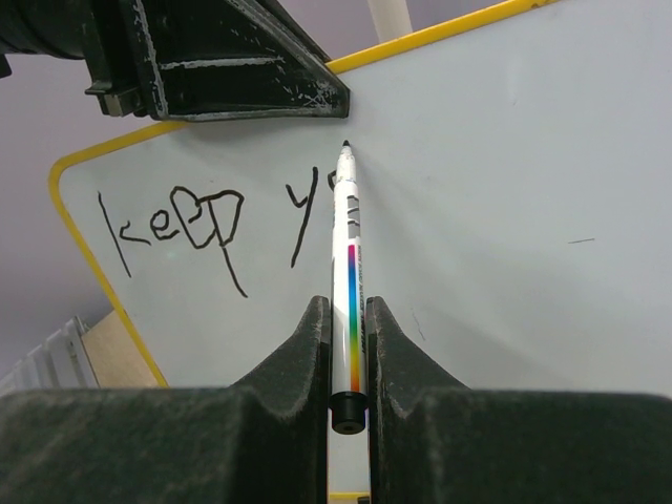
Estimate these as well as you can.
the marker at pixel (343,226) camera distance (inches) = 7
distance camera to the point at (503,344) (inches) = 9
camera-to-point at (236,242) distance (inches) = 10
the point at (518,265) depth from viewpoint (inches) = 8
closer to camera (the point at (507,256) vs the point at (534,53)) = point at (534,53)
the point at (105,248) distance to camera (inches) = 11
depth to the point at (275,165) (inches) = 9
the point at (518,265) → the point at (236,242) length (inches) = 6
